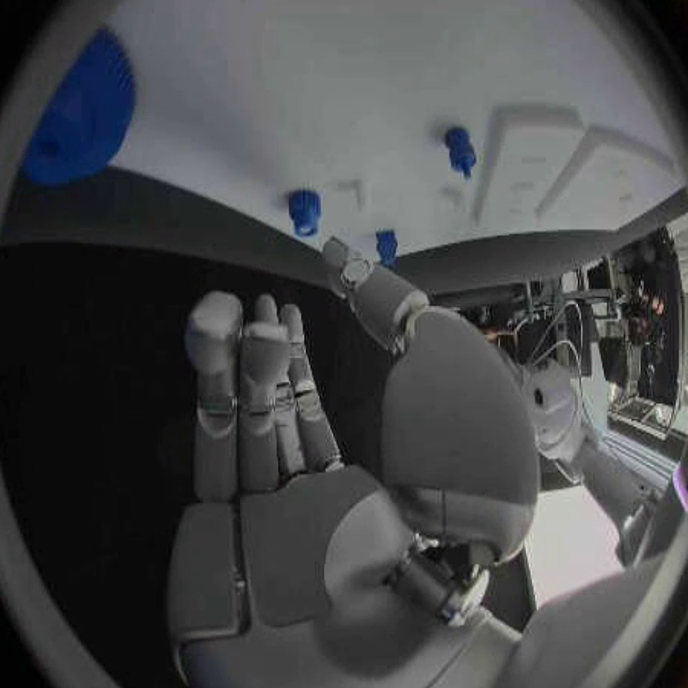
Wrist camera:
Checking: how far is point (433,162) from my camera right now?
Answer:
10.3 cm
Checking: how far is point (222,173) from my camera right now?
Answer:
9.0 cm
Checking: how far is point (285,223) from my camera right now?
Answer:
15.8 cm
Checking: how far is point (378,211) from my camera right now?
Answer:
15.8 cm
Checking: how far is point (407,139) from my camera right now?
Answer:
8.8 cm
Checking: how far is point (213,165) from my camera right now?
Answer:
8.3 cm
